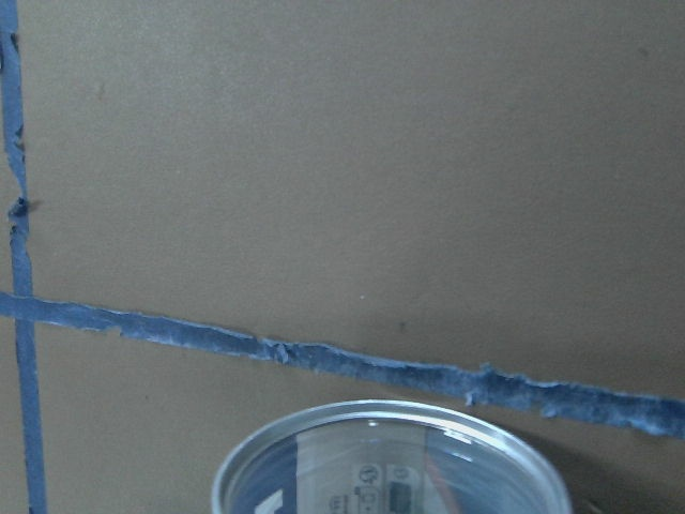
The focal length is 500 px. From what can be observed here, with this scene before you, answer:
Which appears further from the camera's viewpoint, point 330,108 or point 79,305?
point 79,305

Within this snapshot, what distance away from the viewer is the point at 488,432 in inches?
5.25

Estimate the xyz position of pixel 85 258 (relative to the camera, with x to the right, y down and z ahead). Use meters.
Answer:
(-0.092, 0.000, 0.178)

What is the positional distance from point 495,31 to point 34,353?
19.5 cm

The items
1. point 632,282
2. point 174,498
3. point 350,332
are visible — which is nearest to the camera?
point 632,282

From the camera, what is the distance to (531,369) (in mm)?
132

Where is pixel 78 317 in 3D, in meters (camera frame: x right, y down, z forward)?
(-0.097, 0.021, 0.182)

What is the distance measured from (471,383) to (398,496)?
1.57 inches

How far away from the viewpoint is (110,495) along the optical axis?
18.9 centimetres

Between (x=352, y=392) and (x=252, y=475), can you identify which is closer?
(x=252, y=475)

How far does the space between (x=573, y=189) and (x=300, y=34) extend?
0.085 m

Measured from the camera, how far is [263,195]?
151mm

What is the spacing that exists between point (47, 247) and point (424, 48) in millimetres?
149

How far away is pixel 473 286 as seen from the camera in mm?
134

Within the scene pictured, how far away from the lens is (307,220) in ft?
0.484

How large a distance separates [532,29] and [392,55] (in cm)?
3.5

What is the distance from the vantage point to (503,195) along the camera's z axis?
12.9 cm

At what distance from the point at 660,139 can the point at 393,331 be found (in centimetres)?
8.2

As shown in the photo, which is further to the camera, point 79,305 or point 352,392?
point 79,305

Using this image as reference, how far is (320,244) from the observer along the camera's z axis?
0.483 ft

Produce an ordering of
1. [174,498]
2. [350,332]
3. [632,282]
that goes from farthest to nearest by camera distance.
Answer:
[174,498] → [350,332] → [632,282]

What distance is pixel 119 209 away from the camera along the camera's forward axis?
6.68 inches

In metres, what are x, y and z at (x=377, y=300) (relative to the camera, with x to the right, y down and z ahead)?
(0.010, 0.012, 0.144)
